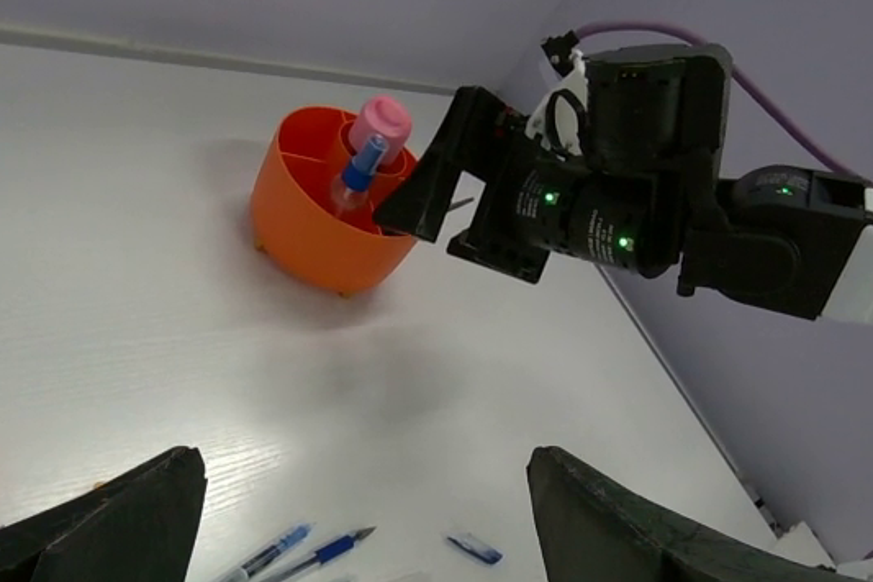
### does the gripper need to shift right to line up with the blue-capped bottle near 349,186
no

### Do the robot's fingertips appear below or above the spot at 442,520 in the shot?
The robot's fingertips appear above the spot at 442,520 in the shot.

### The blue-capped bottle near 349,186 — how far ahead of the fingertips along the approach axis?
About 33.8 centimeters, forward only.

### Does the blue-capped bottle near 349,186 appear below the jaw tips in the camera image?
No.

